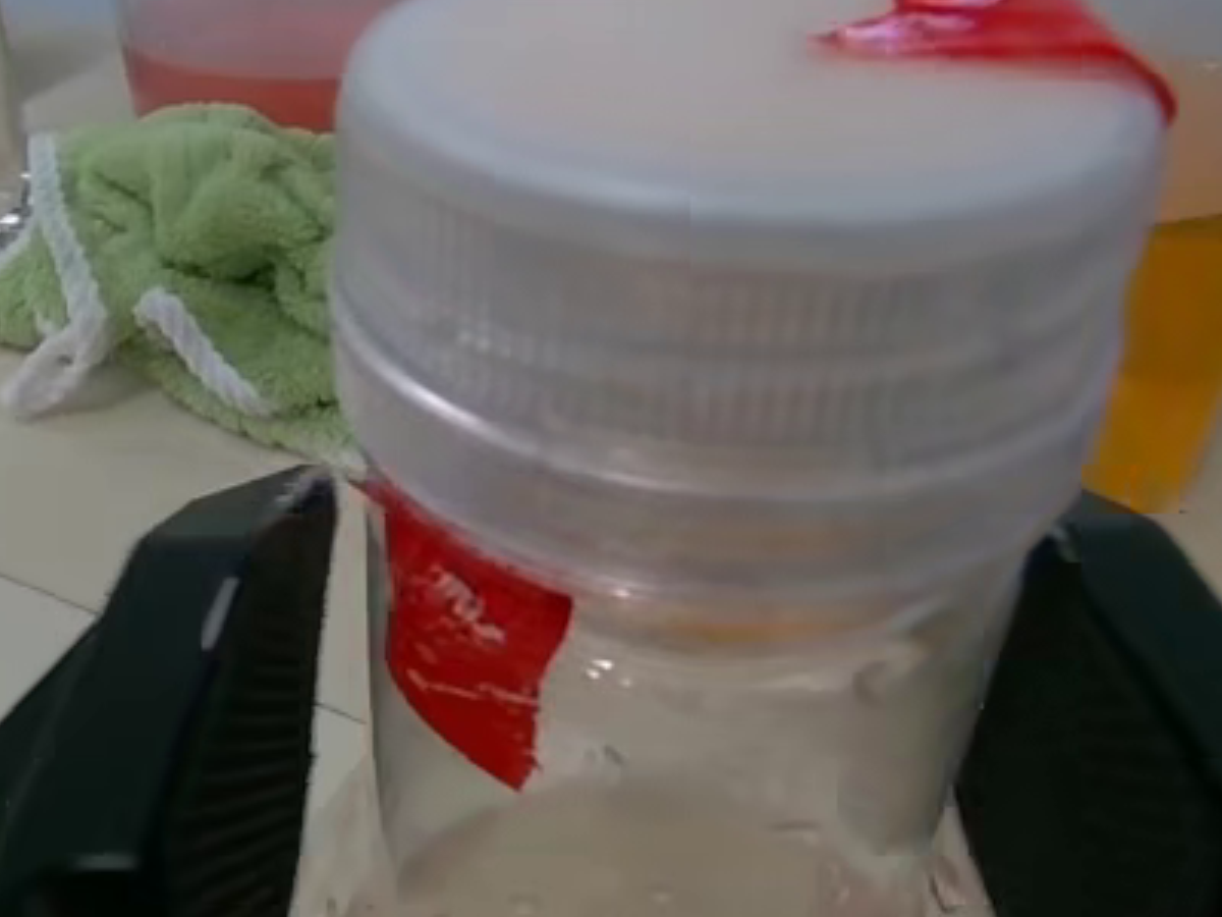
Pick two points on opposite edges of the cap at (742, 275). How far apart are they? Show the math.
True span ~ 3.9 cm
Endpoints: (337, 260), (1122, 290)
Span in the image = sqrt((1122 - 337)**2 + (290 - 260)**2) = 786 px
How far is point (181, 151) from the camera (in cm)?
35.5
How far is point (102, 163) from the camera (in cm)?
35.6
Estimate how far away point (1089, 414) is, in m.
0.066
